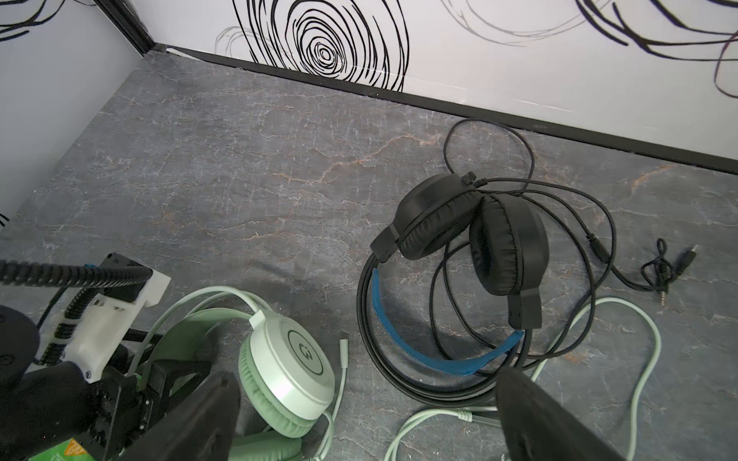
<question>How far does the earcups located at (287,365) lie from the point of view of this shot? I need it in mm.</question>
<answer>215</answer>
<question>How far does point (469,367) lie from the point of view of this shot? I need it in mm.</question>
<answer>267</answer>
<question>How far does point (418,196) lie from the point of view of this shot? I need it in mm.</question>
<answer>285</answer>
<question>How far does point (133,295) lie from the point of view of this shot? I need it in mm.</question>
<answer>236</answer>
